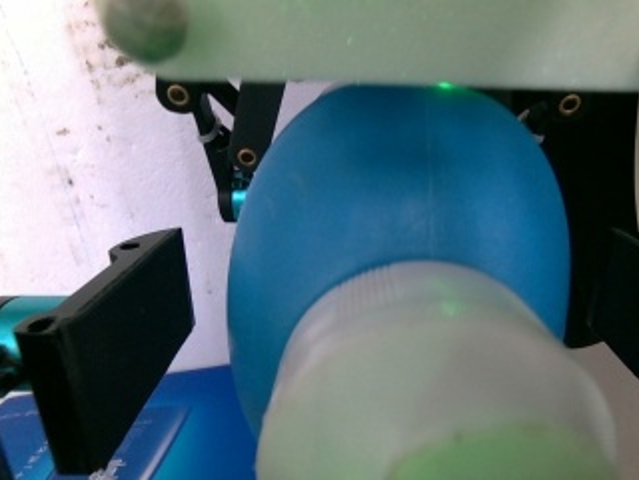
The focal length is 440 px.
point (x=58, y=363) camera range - 6.5 cm
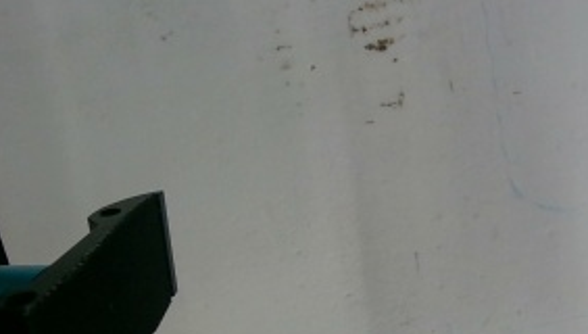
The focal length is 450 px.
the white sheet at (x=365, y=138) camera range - 26.1 cm
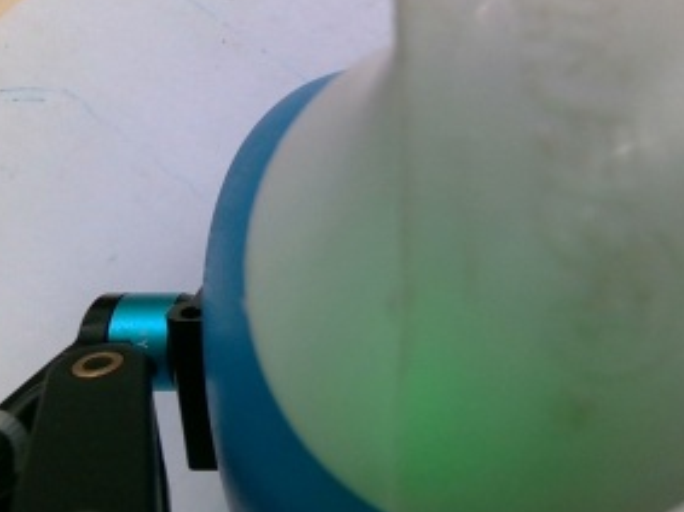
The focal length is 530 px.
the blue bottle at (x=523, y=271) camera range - 6.7 cm
